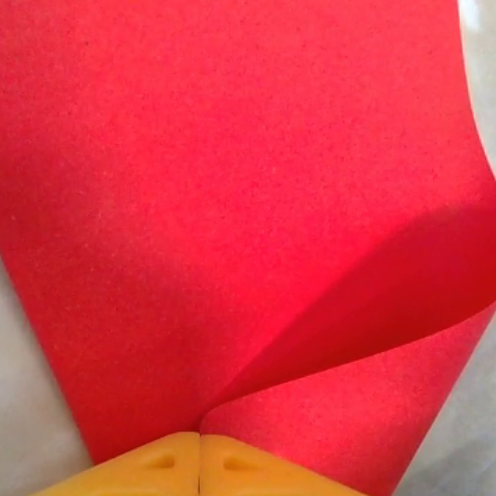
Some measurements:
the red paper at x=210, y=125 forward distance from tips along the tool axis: 0.5 in
